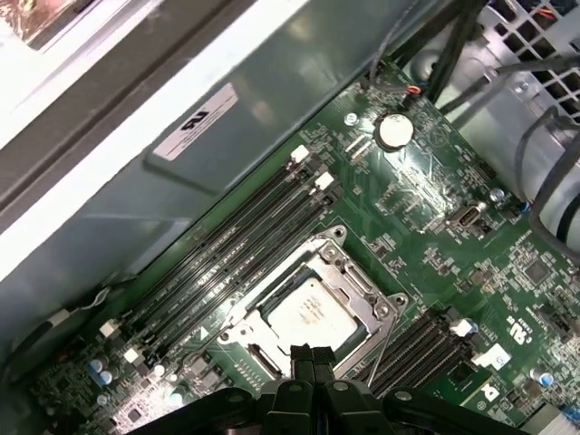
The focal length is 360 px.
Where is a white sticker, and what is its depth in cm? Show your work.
Pixel: (222, 101)
Endpoints: (161, 156), (234, 90)
Size in pixels = √((234 - 161)² + (156 - 90)²) = 98 px
Real size ≈ 3.0 cm
Depth = focal length × real size / size in pixels = 360 × 3.0 / 98 = 11.0 cm
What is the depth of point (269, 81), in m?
0.125
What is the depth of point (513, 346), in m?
0.218
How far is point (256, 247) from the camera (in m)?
0.217
